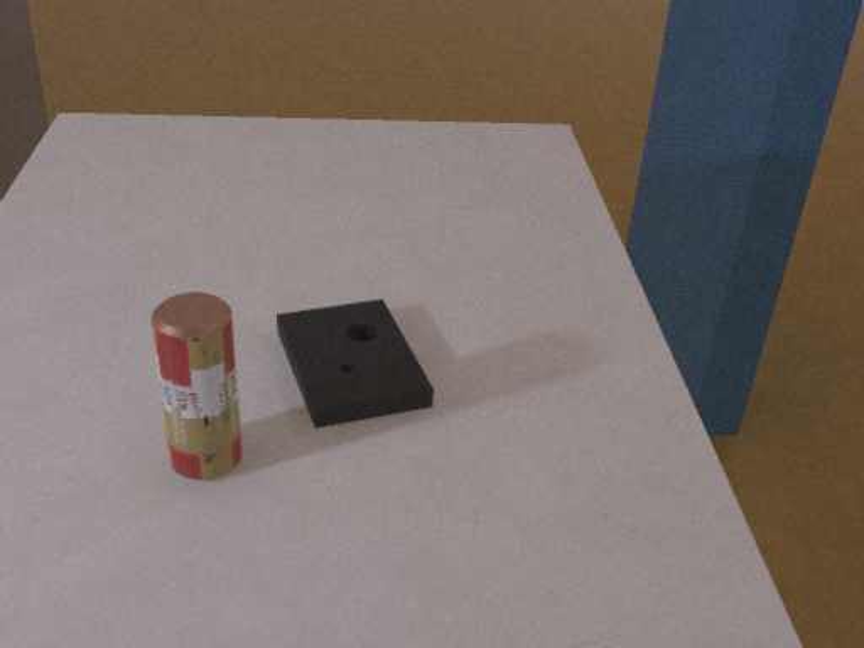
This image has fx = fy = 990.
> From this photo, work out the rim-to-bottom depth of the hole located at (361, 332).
15 mm
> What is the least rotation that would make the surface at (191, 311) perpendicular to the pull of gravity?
0 degrees
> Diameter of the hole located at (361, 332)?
28 mm
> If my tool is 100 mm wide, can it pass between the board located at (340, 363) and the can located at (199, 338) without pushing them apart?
no
